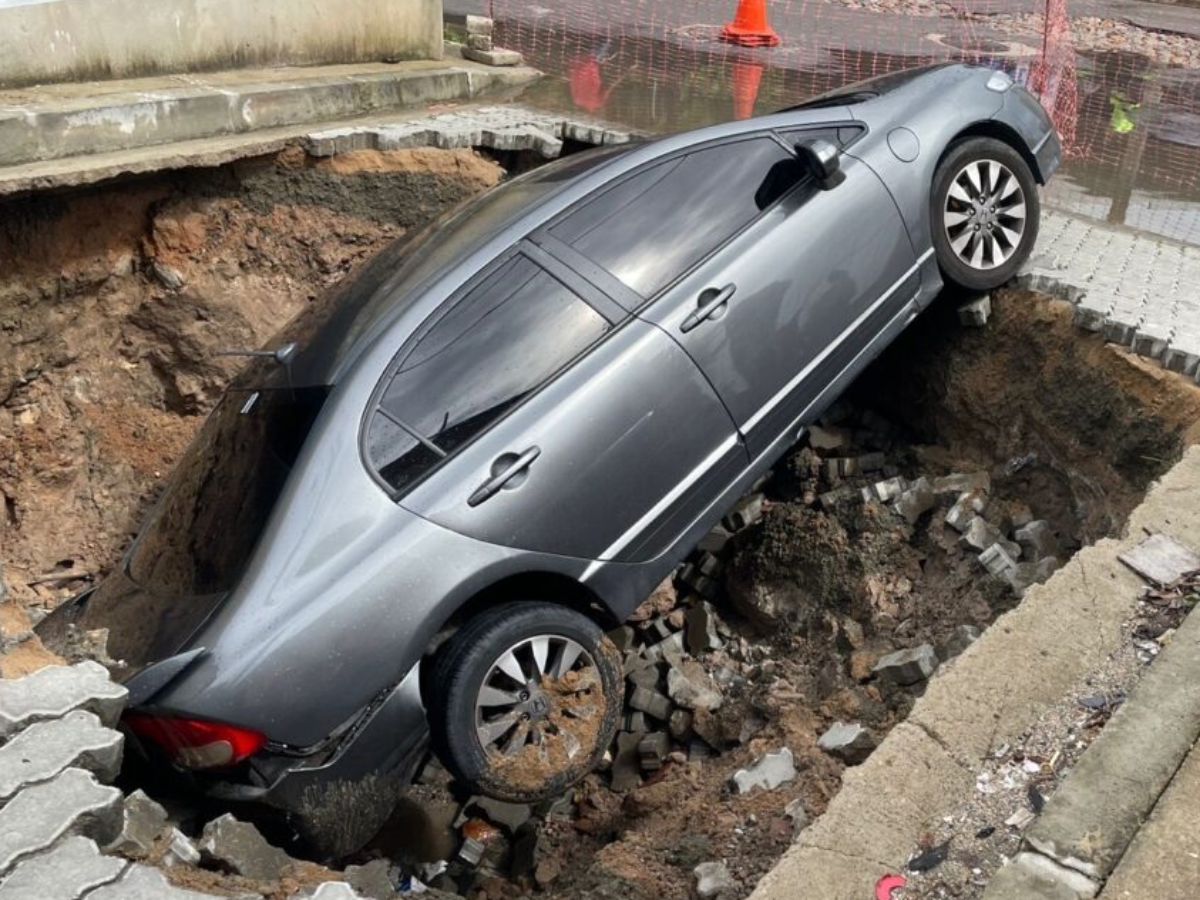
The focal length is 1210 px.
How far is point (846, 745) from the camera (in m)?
4.445
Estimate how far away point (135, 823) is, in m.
3.287
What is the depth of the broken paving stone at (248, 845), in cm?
342.8
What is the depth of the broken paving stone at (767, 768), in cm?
437.1
